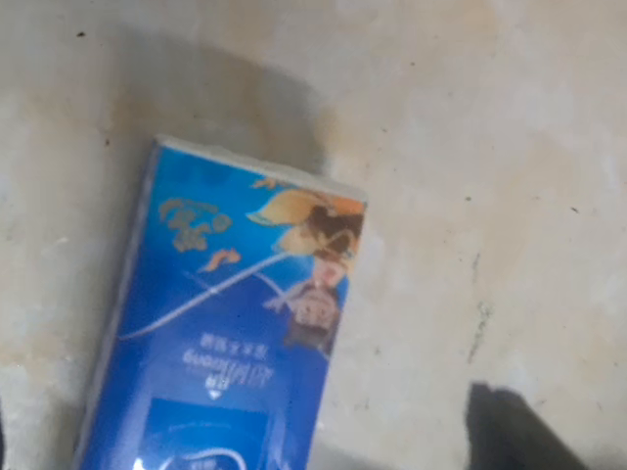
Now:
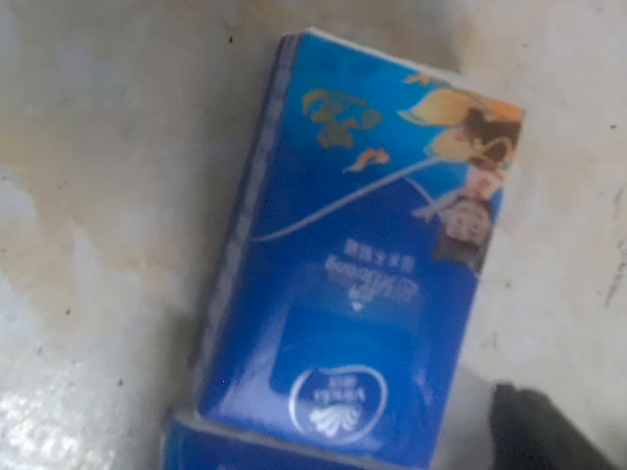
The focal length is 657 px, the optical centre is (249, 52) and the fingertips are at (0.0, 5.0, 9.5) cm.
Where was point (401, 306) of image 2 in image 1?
[256, 391]
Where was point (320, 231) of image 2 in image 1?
[178, 328]
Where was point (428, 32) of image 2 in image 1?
[293, 124]
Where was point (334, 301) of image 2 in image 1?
[192, 391]
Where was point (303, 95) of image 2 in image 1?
[161, 204]
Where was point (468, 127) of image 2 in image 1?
[312, 224]
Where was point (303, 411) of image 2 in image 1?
out of view
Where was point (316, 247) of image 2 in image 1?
[175, 342]
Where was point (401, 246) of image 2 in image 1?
[253, 336]
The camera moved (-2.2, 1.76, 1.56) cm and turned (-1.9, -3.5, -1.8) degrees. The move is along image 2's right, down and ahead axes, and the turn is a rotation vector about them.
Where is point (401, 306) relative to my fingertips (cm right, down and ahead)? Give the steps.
Match in image 1: (256, 391)
Lens distortion: small
With the camera's turn undone = (256, 391) rotated by (1.9, 3.5, 1.8) degrees = (286, 365)
Shift in x = 286 - 401 = -115 px
Pixels from centre = 286 - 249 = 37 px
Depth = (focal length * move right - pixels from centre * move ahead) / shift = (657 * (-2.2) - 37 * 1.56) / (-115) = (-1445.4 - 57.72) / (-115) = -1503.12 / (-115) = 13.1 cm
Right of the camera ~ 3.0 cm
Down from the camera ~ 4.8 cm
From the fingertips = (right, down, depth) - fingertips = (3.0, 4.8, 13.1) - (0.0, 5.0, 9.5) = (3.0, -0.2, 3.6) cm
Is that point where the fingertips would close? no
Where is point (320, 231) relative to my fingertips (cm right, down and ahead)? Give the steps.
Match in image 1: (178, 328)
Lens distortion: small
With the camera's turn undone = (178, 328) rotated by (1.9, 3.5, 1.8) degrees = (211, 300)
Shift in x = 211 - 320 = -109 px
Pixels from centre = 211 - 249 = -38 px
Depth = (focal length * move right - pixels from centre * move ahead) / shift = (657 * (-2.2) - (-38) * 1.56) / (-109) = (-1445.4 - (-59.28)) / (-109) = -1386.12 / (-109) = 12.7 cm
Right of the camera ~ 1.4 cm
Down from the camera ~ 3.3 cm
From the fingertips = (right, down, depth) - fingertips = (1.4, 3.3, 12.7) - (0.0, 5.0, 9.5) = (1.4, -1.7, 3.2) cm
Is that point where the fingertips would close? no
